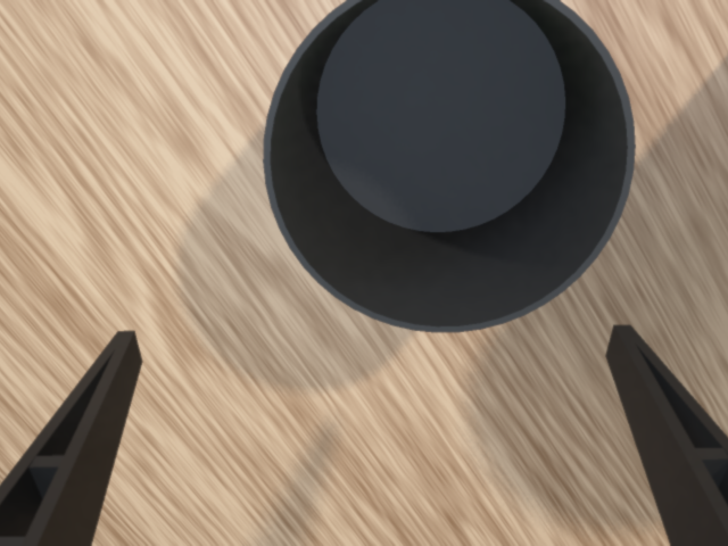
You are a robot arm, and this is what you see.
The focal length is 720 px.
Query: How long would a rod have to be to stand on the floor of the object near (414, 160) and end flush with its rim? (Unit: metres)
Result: 0.06
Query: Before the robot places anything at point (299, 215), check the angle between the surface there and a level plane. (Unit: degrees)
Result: 90
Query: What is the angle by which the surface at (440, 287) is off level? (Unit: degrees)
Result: 90
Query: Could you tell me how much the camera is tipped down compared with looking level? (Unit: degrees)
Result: 68
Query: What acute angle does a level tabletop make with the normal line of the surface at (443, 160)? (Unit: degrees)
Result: 90
